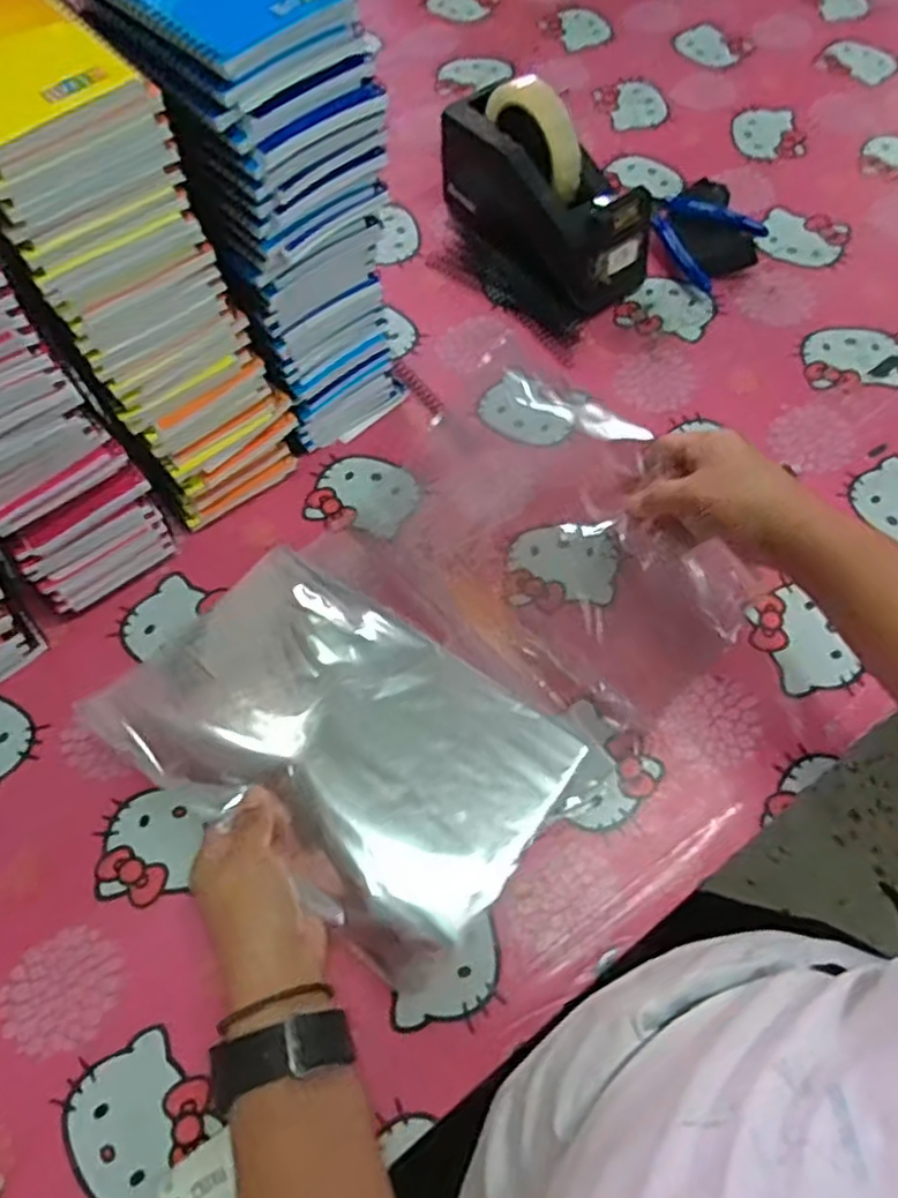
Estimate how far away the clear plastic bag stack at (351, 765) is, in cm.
47.7
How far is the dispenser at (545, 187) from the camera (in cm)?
64.7
